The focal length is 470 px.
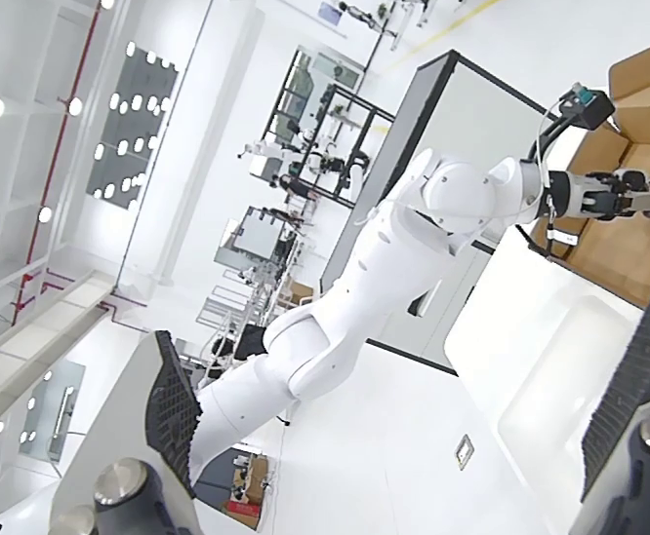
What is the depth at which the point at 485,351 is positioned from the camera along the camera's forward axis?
85.9cm

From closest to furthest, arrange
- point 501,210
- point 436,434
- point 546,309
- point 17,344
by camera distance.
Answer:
1. point 501,210
2. point 546,309
3. point 436,434
4. point 17,344

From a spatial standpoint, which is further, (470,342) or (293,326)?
(470,342)

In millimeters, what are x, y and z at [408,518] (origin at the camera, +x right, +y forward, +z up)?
(449, 2654, -1517)

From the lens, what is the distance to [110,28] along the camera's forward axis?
18.628 feet

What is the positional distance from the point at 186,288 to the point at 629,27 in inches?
218.31

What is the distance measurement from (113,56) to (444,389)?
206.83 inches

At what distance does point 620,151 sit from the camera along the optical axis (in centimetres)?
64.8

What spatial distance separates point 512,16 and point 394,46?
80.58 inches

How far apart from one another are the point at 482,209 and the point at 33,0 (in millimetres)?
5310

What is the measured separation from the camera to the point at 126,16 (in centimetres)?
580.5

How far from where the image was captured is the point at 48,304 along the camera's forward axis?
6197 mm

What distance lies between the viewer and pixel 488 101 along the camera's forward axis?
1099 millimetres

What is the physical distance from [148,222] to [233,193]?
108.1 centimetres

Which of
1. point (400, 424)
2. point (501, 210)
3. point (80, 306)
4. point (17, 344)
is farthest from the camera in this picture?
point (80, 306)

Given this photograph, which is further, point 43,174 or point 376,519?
point 43,174

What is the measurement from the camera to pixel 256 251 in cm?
463.2

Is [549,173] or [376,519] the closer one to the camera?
[549,173]

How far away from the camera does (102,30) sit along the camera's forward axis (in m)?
5.701

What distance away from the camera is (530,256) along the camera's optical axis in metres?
0.802

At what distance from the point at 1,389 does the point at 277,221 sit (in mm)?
3233

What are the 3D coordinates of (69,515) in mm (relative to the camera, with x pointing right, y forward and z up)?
(-41, 80, -40)

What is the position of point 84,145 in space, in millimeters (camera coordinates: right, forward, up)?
(-2755, 6022, 1368)
